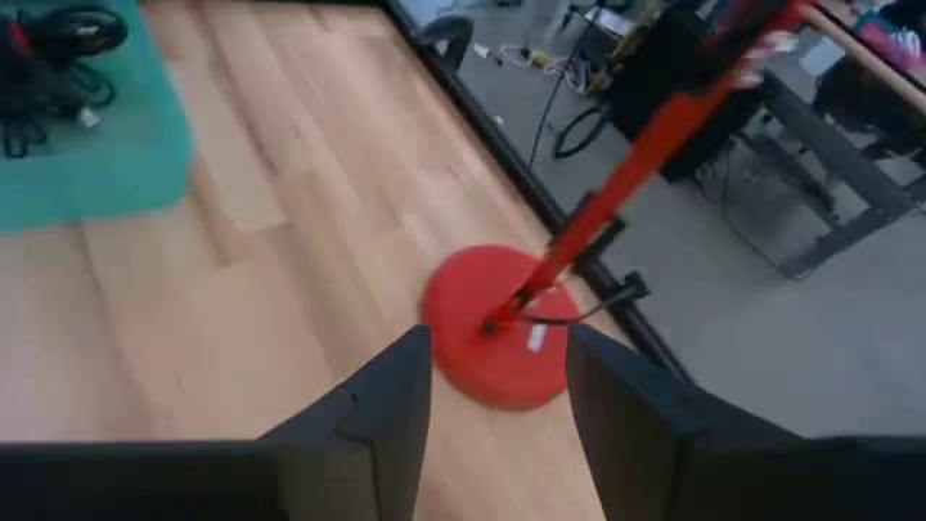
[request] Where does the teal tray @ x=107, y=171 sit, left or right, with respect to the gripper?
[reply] Left.
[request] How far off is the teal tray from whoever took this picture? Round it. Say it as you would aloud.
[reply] Thirty centimetres.
